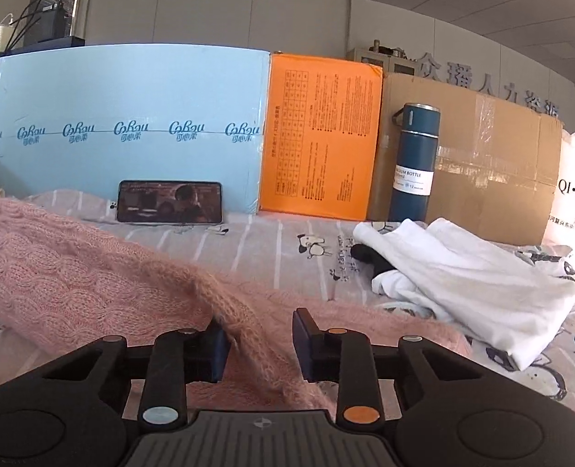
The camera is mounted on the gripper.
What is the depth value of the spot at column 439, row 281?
The estimated depth of the spot at column 439, row 281 from the camera is 11.8 inches.
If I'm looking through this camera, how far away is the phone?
The phone lies at roughly 18.9 inches from the camera.
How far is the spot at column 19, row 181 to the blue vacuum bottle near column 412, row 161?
The Euclidean distance from the spot at column 19, row 181 to the blue vacuum bottle near column 412, row 161 measures 24.7 inches.
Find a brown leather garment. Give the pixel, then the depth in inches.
This photo doesn't show any brown leather garment.
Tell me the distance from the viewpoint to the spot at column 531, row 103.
The depth of the spot at column 531, row 103 is 153.8 inches.
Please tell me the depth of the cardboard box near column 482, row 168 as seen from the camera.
Along the camera's viewing axis, the cardboard box near column 482, row 168 is 21.8 inches out.
